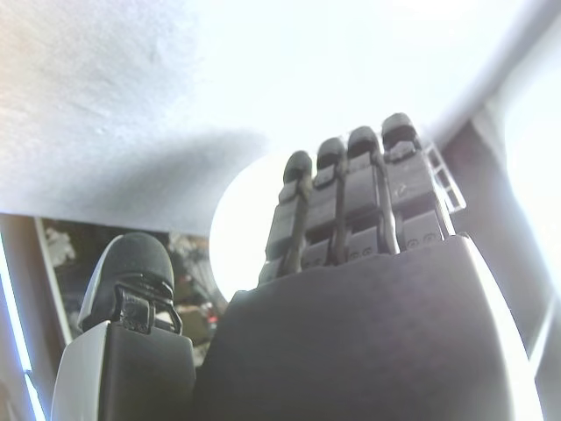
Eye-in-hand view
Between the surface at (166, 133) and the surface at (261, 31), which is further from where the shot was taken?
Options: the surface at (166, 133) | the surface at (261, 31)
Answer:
the surface at (166, 133)
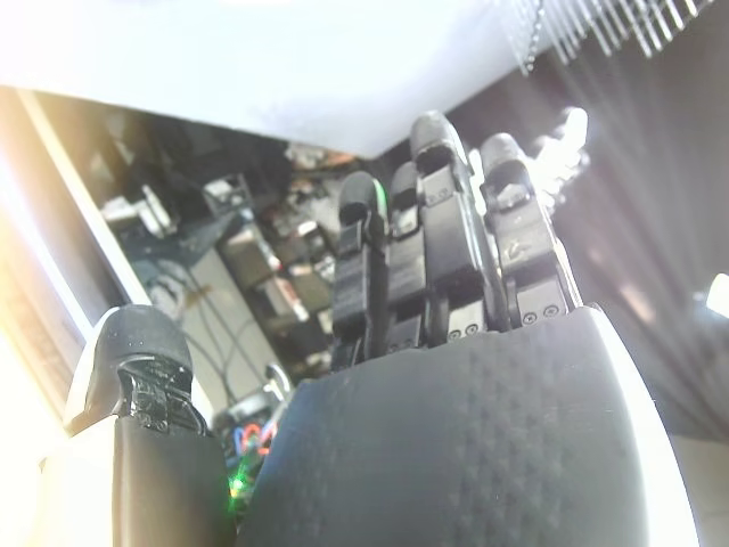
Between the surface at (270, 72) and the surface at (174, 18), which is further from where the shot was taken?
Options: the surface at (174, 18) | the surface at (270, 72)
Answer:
the surface at (270, 72)
